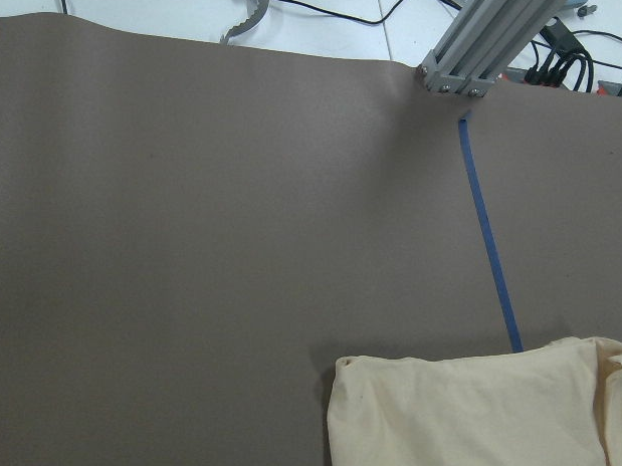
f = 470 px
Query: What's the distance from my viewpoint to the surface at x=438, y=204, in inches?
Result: ~15.8 inches
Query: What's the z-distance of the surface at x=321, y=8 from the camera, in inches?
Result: ~23.7 inches
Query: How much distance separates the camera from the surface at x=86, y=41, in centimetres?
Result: ~36.6 centimetres
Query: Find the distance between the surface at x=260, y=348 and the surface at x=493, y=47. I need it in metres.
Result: ~0.321 metres
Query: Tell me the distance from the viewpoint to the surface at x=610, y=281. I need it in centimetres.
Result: ~42.2 centimetres
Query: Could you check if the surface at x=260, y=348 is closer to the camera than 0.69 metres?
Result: yep
